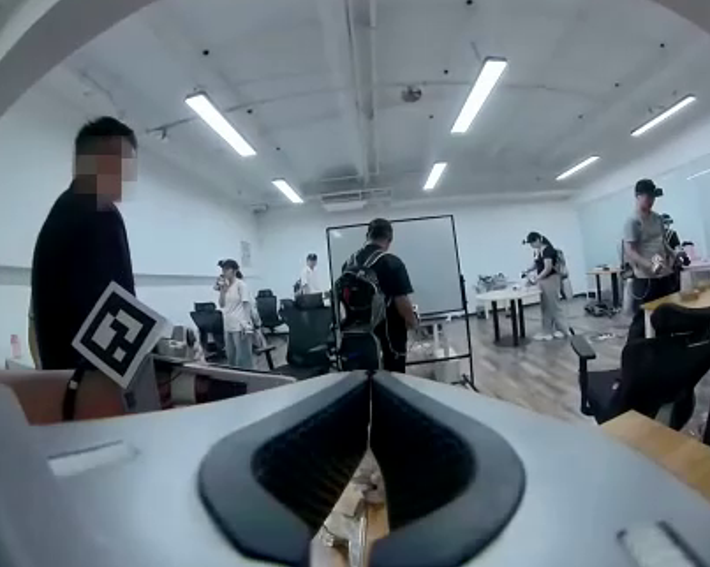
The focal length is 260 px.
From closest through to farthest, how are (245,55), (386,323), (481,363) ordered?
(386,323) < (245,55) < (481,363)

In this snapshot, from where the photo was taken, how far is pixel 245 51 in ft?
6.484

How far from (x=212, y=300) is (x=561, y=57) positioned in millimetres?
6657

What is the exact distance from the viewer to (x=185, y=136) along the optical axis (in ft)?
10.154

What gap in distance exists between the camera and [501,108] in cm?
320.4

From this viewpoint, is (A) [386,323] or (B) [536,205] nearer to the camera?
(A) [386,323]

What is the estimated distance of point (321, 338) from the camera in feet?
9.323

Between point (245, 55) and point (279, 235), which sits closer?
point (245, 55)

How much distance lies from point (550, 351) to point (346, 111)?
4.195 m

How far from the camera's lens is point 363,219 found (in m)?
5.451

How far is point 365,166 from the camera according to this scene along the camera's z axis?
4.813m

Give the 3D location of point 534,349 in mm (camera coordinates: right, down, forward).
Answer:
(2375, 944, 3110)

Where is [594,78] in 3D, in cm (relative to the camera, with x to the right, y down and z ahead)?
(351.4, -291.9, 230.5)

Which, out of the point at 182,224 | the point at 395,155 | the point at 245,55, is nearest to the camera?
the point at 245,55

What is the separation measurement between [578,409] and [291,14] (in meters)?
4.130

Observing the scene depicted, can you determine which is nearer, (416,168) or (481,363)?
(481,363)

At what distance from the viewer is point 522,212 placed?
5081mm

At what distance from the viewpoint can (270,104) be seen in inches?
112.54

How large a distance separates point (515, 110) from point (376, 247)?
371.1 cm

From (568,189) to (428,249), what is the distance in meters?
5.084

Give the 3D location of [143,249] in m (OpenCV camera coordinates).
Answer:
(-2.890, -0.391, 3.114)

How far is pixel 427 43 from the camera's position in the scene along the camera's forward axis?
2.159m

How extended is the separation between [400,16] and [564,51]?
2.229 meters
